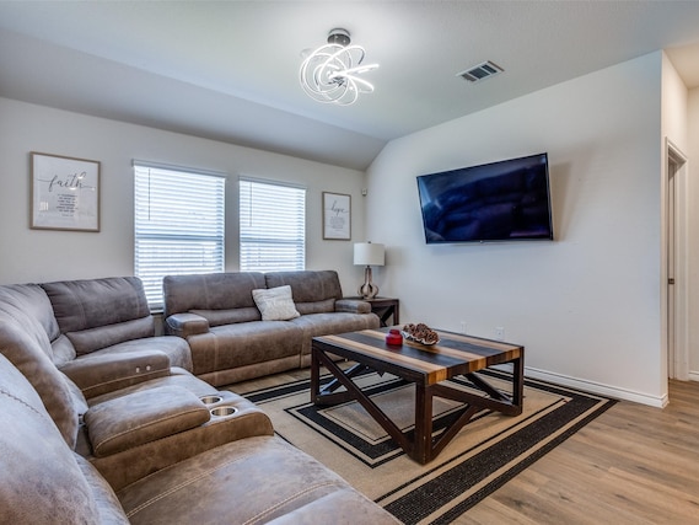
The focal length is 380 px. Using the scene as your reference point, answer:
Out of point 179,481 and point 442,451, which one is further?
point 442,451

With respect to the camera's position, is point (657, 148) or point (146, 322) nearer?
point (657, 148)

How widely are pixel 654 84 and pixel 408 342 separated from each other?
271 centimetres

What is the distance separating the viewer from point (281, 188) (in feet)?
15.6

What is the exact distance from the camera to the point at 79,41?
277 centimetres

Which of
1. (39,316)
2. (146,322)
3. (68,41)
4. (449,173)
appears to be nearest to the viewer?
(39,316)

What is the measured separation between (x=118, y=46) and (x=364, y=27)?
1.82 m

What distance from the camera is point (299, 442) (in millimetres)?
2337

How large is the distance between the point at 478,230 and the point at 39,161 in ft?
13.1

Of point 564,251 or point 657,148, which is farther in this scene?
point 564,251

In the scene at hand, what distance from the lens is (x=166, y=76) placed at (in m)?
3.32

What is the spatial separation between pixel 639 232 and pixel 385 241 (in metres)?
2.85

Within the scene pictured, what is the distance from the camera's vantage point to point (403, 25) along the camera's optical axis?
2.54 meters

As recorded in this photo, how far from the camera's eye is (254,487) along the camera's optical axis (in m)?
1.10

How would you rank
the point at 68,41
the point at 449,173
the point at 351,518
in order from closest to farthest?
the point at 351,518
the point at 68,41
the point at 449,173

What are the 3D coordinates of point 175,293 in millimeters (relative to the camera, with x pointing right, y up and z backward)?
(-1668, -294, -3680)

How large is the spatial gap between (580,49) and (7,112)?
4496 millimetres

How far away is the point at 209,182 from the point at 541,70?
338 cm

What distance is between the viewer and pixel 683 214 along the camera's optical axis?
3.48 metres

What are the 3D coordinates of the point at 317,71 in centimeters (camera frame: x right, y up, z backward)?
(-26, 156, -313)

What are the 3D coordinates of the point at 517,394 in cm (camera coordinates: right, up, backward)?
(120, -93, -271)

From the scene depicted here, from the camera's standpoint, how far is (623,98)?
120 inches

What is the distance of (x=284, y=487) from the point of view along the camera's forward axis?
111 cm
